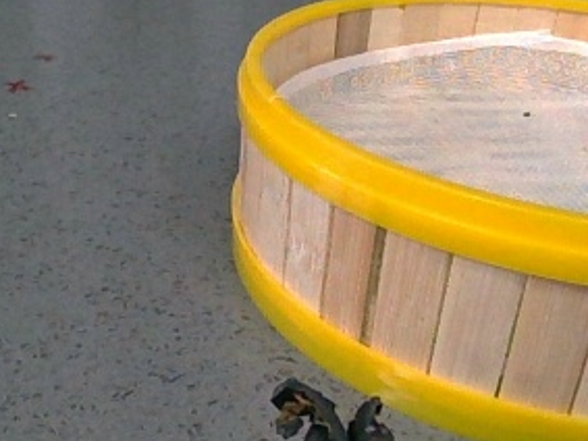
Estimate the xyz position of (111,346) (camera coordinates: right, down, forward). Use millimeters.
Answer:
(-53, 36, 236)

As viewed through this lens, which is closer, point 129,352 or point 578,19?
point 129,352

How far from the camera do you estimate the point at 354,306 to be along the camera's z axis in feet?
0.717

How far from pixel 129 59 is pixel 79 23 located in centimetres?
8.3

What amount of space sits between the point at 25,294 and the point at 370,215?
118mm

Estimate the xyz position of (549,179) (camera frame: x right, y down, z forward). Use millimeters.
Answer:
(87, -14, 290)

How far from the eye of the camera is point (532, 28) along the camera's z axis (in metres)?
0.372

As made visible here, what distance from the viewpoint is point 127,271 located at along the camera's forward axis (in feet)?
0.893

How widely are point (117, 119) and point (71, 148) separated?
1.50 inches

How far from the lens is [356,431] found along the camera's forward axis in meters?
0.092

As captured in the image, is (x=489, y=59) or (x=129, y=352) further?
(x=489, y=59)

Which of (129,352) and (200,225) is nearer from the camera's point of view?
(129,352)

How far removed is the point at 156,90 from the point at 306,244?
8.84 inches

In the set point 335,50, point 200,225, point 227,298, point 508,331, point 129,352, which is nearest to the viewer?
point 508,331

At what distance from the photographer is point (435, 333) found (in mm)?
206

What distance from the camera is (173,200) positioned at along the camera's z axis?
0.319 m

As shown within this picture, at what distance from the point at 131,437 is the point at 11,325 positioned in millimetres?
62

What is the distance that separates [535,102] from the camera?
356mm

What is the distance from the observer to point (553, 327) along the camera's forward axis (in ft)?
0.632

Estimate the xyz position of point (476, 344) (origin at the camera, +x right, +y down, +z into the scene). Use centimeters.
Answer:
(4.4, 3.0, 20.2)

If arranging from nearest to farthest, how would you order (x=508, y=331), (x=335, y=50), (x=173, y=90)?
(x=508, y=331)
(x=335, y=50)
(x=173, y=90)

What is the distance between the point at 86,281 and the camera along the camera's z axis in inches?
10.40

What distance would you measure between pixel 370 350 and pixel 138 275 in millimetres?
89
